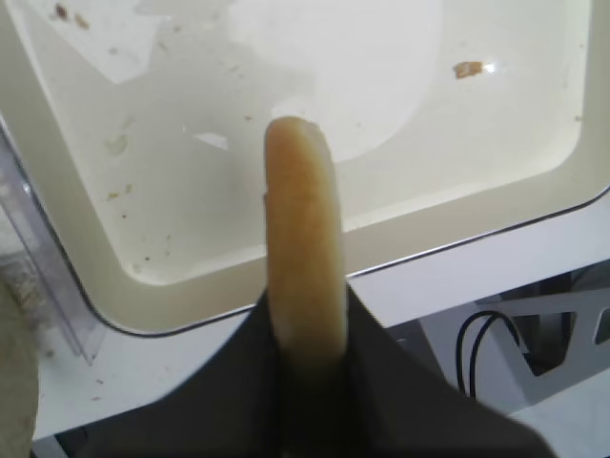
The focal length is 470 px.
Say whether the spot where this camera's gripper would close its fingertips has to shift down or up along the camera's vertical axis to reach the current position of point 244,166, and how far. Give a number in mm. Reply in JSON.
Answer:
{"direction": "up", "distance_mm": 46}

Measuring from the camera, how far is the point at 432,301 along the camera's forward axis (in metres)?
0.27

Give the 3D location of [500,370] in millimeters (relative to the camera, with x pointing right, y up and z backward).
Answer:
(182, -153, -439)

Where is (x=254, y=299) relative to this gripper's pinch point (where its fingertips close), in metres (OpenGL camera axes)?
(-0.025, -0.014, -0.092)

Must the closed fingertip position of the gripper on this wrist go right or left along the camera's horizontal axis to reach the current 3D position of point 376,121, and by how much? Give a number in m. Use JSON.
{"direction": "right", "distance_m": 0.031}

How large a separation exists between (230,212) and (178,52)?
0.236 feet

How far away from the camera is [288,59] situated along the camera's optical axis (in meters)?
0.19

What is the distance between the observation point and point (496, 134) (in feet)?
0.74

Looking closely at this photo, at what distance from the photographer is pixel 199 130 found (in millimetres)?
197

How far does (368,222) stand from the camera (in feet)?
0.77

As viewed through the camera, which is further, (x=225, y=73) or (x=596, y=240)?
(x=596, y=240)

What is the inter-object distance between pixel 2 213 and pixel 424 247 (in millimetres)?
185

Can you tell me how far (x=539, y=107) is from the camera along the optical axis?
22.6cm

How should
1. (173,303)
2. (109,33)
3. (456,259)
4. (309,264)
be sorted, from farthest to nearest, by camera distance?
(456,259) → (173,303) → (109,33) → (309,264)

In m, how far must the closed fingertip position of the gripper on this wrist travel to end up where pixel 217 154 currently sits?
0.10

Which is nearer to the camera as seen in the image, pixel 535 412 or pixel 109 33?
pixel 109 33

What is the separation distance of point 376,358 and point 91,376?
0.21 m

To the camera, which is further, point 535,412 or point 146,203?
point 535,412

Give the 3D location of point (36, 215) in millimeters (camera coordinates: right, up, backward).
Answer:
(-115, -3, -201)

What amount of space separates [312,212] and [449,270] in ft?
0.64

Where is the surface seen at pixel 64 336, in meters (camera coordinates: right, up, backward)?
(-0.109, -0.058, -0.212)

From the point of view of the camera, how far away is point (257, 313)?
9.7 cm

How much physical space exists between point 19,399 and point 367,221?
0.552 feet

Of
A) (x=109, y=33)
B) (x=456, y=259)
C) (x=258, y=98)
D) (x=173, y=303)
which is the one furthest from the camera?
(x=456, y=259)

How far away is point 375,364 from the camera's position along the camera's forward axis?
0.08m

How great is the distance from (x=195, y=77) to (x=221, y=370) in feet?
0.46

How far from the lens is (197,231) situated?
0.711ft
